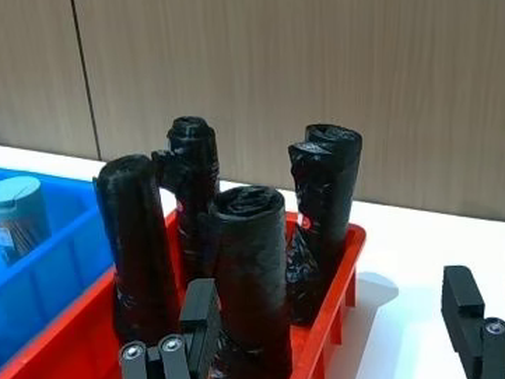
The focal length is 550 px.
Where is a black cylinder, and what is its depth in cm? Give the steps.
Position in the image: (144, 312)
Edges: (112, 254), (166, 246)
Size in pixels = √((166 − 112)² + (254 − 246)²) = 55 px
Real size ≈ 3.7 cm
Distance = focal length × real size ÷ size in pixels = 550 × 3.7 ÷ 55 = 37.0 cm
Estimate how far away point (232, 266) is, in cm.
33.0
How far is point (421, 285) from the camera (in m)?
0.515
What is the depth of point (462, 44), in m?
0.562
